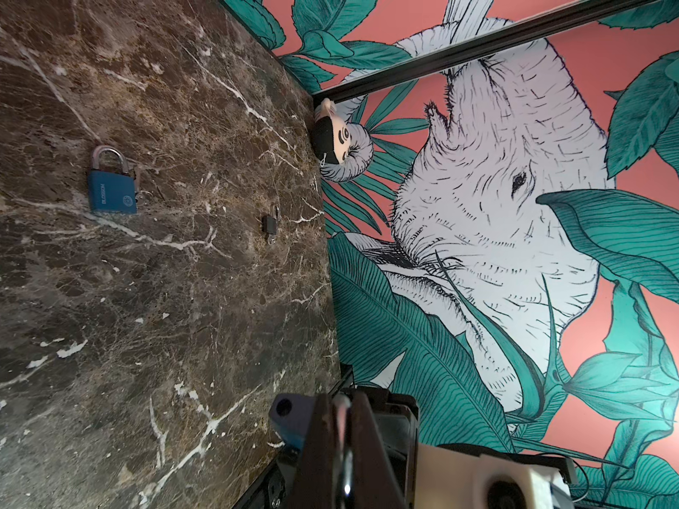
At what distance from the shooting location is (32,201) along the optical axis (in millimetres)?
236

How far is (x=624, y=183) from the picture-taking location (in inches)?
22.81

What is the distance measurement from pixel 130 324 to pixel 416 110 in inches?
29.21

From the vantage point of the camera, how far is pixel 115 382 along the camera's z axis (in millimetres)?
281

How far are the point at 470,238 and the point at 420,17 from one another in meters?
0.47

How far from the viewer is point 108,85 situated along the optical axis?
295 millimetres

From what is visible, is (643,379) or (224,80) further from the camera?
(643,379)

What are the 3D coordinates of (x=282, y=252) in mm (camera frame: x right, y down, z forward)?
(-112, -6, 564)

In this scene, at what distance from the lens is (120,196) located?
0.29m

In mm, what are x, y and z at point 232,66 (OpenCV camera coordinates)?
(-179, -297, 477)

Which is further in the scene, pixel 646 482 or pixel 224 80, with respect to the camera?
pixel 646 482

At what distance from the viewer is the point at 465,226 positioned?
2.309 ft

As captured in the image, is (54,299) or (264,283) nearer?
(54,299)

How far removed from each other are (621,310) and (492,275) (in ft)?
0.82

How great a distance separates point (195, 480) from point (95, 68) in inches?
17.06

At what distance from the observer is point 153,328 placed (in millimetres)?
319

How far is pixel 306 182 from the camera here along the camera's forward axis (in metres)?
0.69
